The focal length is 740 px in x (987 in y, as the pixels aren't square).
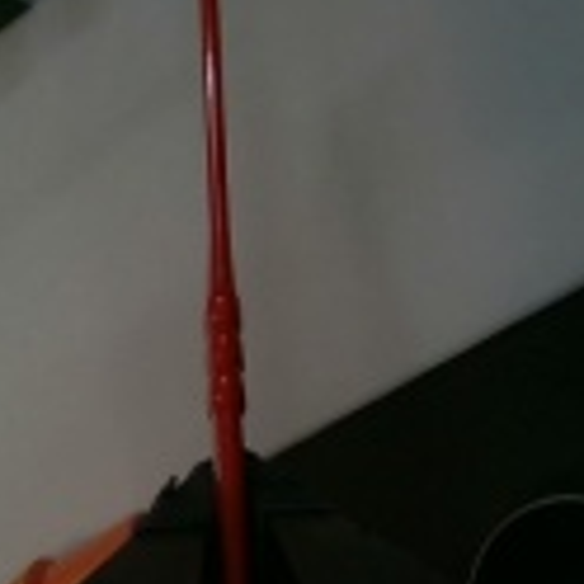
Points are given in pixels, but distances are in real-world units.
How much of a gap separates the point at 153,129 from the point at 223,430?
0.162m

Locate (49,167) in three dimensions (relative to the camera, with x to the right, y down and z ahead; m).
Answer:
(-0.091, -0.035, 0.272)

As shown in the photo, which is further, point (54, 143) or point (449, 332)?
point (54, 143)

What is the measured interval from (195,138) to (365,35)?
60 mm

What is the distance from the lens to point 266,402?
0.797ft

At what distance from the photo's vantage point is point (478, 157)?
23.0 cm

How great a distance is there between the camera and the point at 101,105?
0.874ft

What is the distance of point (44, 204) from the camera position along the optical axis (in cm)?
27.1

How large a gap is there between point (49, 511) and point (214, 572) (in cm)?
17.9

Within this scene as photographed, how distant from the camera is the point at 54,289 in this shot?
268mm

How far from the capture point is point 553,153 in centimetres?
22.4

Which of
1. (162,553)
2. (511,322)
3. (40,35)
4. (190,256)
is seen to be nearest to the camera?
(162,553)

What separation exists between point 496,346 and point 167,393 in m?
0.108

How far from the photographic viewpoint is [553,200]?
224 mm

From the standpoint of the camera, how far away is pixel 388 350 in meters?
0.234

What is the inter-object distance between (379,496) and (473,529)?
0.029 meters

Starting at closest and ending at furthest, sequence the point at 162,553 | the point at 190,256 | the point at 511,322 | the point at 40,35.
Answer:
the point at 162,553, the point at 511,322, the point at 190,256, the point at 40,35

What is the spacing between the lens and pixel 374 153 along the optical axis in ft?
0.783

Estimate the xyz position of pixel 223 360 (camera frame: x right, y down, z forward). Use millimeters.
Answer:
(-11, 8, 116)

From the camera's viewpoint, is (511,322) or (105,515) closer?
(511,322)

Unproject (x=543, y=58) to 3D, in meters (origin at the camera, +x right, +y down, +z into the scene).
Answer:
(0.070, -0.049, 0.227)

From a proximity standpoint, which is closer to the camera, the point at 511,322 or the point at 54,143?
the point at 511,322

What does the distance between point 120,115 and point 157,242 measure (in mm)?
38
